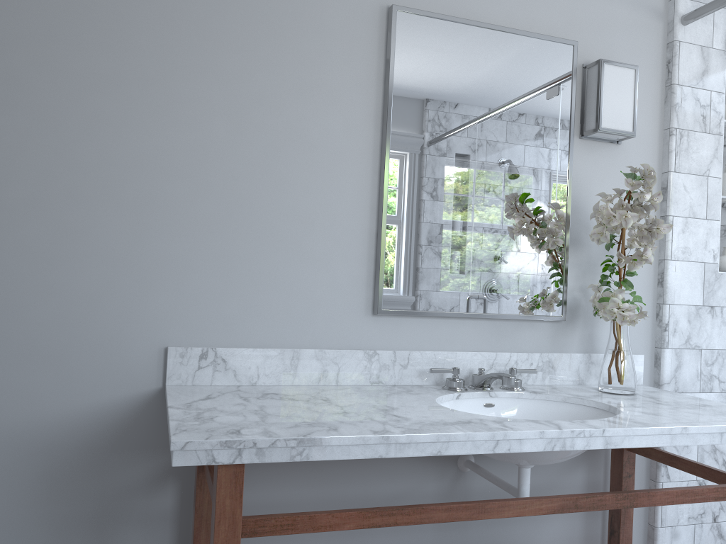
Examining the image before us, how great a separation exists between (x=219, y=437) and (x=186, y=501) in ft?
2.31

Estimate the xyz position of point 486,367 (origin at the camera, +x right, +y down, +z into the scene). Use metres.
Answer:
(0.41, 0.32, 2.08)

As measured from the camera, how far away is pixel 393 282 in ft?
6.48

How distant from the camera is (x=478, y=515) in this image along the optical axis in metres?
1.43

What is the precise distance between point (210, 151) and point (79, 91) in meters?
0.38

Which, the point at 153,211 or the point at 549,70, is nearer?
the point at 153,211

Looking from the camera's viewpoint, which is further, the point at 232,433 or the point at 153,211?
the point at 153,211

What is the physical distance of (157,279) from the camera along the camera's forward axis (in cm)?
178

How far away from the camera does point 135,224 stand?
5.78ft

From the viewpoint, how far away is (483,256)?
2.07 metres

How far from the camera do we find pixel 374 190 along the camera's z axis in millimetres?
1985

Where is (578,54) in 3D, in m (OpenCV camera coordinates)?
(0.77, -0.77, 2.23)

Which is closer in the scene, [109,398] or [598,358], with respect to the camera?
[109,398]

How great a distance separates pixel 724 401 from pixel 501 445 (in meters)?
3.73

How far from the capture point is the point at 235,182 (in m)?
1.85

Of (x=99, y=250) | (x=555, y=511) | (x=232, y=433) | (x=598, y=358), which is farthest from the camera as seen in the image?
(x=598, y=358)

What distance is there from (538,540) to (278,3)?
1.95 m

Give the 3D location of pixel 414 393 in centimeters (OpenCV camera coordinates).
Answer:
(15, 36, 185)

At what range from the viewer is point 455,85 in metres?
2.05

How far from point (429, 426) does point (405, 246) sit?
0.71m

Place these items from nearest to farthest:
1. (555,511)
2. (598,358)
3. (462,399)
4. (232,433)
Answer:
(232,433) < (555,511) < (462,399) < (598,358)

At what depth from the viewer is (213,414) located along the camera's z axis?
1.43 m

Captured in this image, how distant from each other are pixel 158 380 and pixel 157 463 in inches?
9.2
